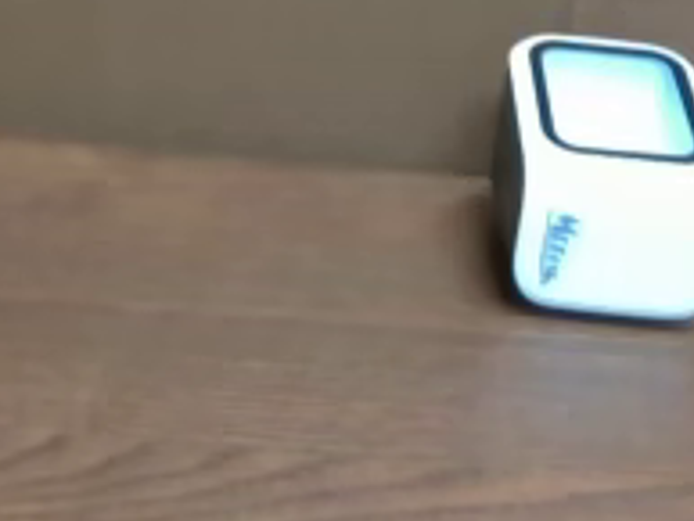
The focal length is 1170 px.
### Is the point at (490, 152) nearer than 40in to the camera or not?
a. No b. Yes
b

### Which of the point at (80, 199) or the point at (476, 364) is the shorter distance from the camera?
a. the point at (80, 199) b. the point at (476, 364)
b

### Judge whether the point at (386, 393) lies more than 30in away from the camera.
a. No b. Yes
a

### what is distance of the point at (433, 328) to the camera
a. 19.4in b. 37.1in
a

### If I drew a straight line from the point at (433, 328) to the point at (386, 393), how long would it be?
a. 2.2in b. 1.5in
a

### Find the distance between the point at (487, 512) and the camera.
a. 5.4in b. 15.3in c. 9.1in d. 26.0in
b

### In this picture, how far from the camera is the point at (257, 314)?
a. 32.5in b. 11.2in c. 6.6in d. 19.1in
d

